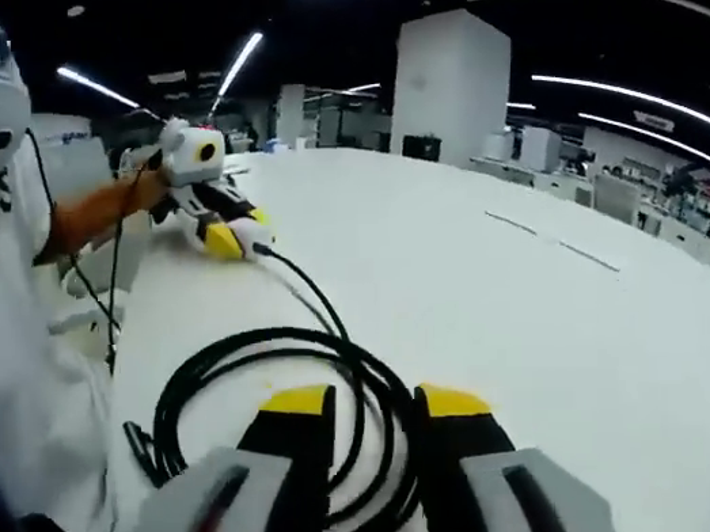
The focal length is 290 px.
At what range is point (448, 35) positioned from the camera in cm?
196.1

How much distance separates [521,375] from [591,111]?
5.187 metres

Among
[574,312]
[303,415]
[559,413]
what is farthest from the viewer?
[574,312]

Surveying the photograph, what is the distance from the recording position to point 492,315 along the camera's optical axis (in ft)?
0.755

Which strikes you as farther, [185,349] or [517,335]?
[517,335]

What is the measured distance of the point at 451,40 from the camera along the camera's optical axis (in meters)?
1.956

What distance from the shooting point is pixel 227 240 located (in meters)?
0.287

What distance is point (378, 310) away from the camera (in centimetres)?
23.8

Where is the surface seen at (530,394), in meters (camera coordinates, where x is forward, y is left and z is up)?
(0.150, -0.115, -0.086)

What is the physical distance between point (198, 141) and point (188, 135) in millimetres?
17

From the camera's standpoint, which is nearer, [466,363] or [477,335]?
[466,363]

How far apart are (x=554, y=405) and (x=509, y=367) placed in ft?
0.150

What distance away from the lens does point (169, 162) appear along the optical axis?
0.265 m

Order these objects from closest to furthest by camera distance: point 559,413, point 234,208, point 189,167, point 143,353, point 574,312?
point 559,413
point 143,353
point 574,312
point 189,167
point 234,208

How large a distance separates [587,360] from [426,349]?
143mm

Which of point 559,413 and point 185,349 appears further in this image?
point 185,349

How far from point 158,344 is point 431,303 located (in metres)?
0.231

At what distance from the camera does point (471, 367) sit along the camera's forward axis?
177 millimetres

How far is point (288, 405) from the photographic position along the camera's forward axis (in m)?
0.087

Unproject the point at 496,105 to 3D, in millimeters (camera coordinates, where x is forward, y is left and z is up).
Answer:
(2356, -1432, 1672)

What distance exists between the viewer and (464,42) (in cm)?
191.9

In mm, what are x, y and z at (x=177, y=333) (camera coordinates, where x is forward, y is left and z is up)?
(189, 140, -52)

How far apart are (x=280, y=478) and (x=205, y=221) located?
0.290 meters
